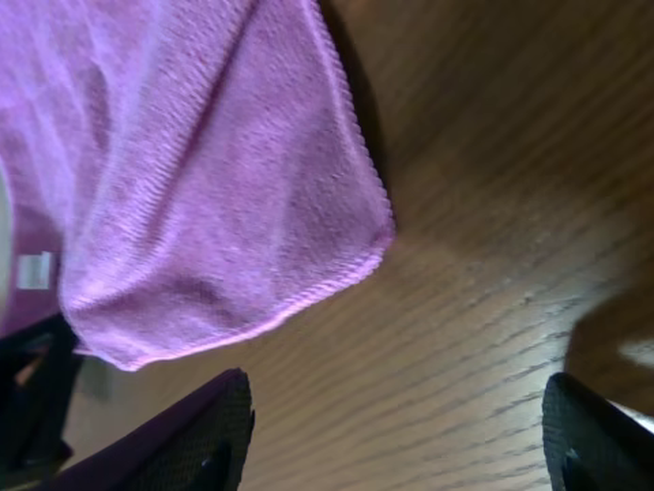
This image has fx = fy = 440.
Question: Taking max over x of the image's centre point and the small white tag at pixel (33, 265), which would be picked, the object or the centre?
Answer: The centre.

Question: For a person standing where the camera is and facing the same way, which hand, right or left, is farther from the small white tag at pixel (33, 265)?
Answer: Right.

Question: Could the gripper sweep through the whole right half of the photo and hit the part of the magenta-pink cloth at pixel (162, 107)?
Answer: No.

